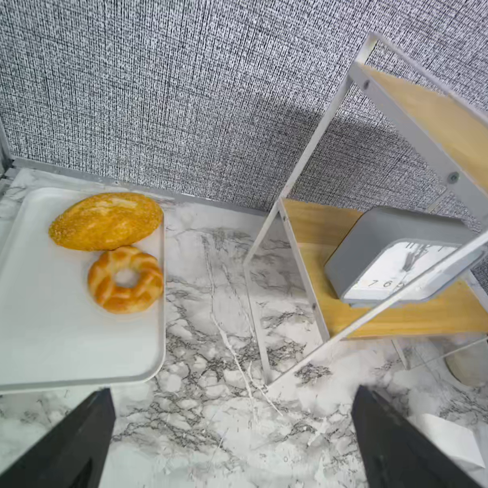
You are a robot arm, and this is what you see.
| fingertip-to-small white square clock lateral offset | 15.0 cm right |
